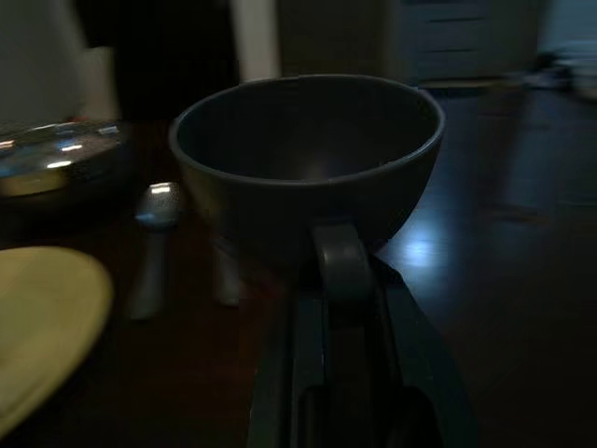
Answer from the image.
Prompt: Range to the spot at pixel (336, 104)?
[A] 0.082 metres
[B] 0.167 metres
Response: [B] 0.167 metres

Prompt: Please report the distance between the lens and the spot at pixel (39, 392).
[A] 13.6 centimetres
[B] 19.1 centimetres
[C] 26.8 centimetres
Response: [B] 19.1 centimetres

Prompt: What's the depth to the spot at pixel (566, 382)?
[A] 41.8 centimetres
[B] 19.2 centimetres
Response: [B] 19.2 centimetres

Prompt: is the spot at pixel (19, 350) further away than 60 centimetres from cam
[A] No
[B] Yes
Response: [A] No

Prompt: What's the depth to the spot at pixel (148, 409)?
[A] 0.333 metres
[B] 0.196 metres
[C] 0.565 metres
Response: [B] 0.196 metres

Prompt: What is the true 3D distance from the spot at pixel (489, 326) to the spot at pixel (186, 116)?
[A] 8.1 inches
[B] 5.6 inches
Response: [A] 8.1 inches

